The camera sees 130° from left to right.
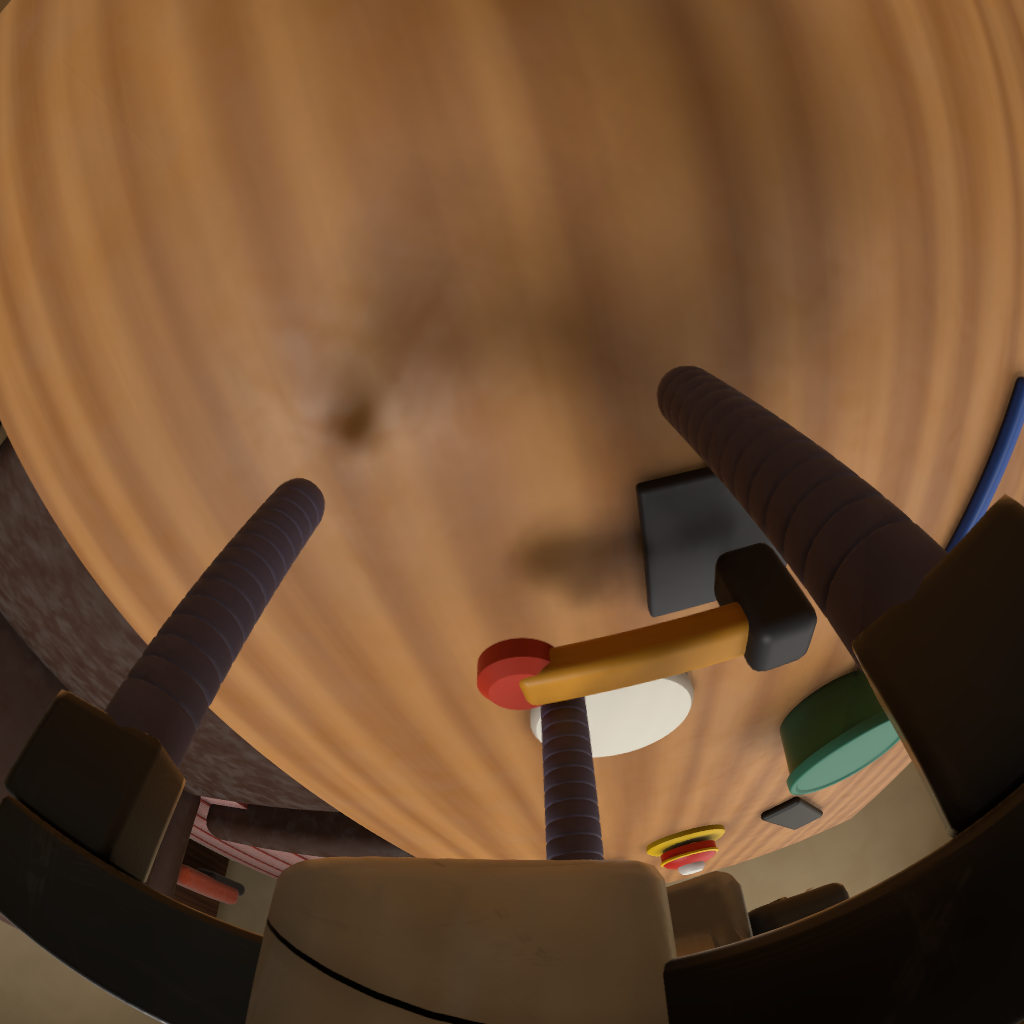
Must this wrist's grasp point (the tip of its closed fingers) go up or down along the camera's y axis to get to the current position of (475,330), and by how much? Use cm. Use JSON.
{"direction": "up", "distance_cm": 6.4}

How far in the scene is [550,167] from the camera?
106 millimetres

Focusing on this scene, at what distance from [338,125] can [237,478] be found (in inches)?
5.31

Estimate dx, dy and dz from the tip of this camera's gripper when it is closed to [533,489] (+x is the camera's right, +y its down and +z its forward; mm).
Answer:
(8, -16, 25)

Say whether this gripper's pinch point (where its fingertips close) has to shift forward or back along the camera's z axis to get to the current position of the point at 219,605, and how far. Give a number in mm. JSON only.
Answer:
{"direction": "back", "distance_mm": 64}

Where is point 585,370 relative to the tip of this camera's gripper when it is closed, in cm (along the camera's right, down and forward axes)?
(2.4, -5.4, 0.1)

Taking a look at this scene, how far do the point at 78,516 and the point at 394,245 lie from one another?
220mm

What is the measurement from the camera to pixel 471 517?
17.2 centimetres

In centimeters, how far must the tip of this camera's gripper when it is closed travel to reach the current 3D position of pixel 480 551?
4.3

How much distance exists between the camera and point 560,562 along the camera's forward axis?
0.609 ft

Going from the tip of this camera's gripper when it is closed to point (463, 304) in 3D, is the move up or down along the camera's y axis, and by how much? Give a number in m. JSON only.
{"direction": "up", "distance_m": 0.072}

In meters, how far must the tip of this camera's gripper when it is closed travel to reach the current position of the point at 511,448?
0.034

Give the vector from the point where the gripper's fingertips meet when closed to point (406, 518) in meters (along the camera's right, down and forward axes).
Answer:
(-0.041, -0.005, 0.031)

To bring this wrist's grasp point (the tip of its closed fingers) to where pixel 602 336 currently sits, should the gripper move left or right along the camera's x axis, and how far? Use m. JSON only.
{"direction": "right", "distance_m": 0.029}

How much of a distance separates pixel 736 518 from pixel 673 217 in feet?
0.378

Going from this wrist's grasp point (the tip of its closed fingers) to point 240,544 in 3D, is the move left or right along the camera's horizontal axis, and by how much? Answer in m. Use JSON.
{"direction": "left", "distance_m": 0.064}

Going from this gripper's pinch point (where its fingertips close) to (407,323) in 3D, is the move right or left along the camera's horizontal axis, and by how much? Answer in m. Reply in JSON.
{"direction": "left", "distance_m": 0.033}

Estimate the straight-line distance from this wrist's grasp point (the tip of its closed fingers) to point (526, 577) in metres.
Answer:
0.053

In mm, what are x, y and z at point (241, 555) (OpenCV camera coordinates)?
(-62, 10, 90)

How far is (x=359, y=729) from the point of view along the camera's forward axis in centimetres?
26.0
